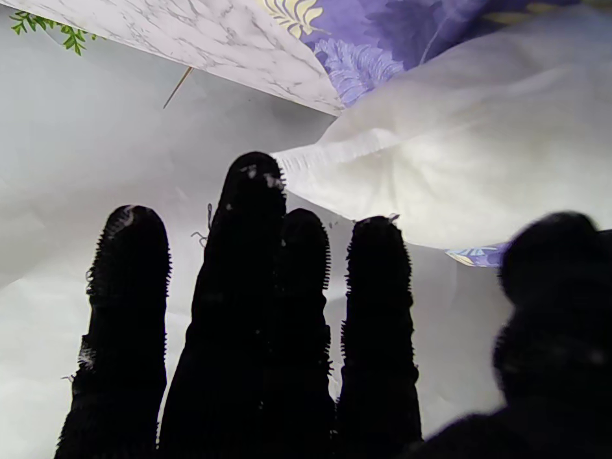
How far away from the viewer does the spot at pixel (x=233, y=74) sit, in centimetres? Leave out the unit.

47.6

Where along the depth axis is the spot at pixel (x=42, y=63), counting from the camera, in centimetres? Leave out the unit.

49.7

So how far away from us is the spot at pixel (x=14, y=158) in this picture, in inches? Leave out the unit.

20.0

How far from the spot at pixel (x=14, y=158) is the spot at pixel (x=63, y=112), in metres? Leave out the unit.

0.103

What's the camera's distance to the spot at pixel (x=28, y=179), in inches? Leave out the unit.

20.5

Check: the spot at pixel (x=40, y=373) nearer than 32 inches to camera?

Yes.

